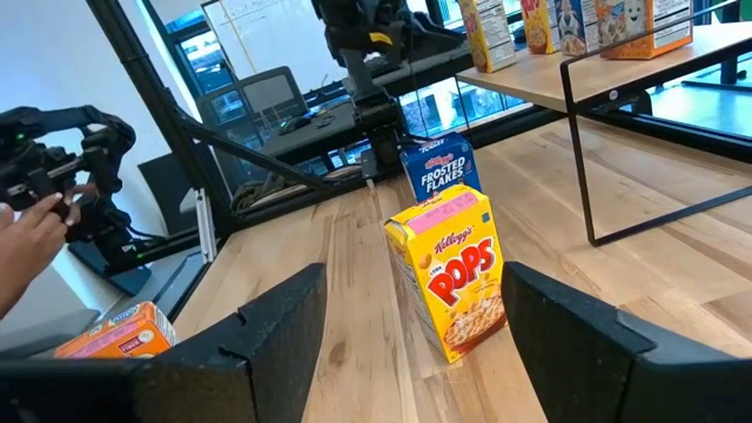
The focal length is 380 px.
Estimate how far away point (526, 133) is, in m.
0.73
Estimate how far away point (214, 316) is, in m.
0.50
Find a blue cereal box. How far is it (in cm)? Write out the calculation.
Location: (437, 163)
Endpoints: (407, 176), (473, 160)
Size in pixels = sqrt((473 - 407)^2 + (176 - 160)^2) = 68 px
Real size: about 7.6 cm
Depth = focal length * real size / size in pixels = 380 * 7.6 / 68 = 42.5 cm
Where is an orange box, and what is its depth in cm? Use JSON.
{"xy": [136, 335], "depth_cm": 27.8}
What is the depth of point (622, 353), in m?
0.06
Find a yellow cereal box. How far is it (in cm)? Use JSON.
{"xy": [444, 247], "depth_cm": 27.4}
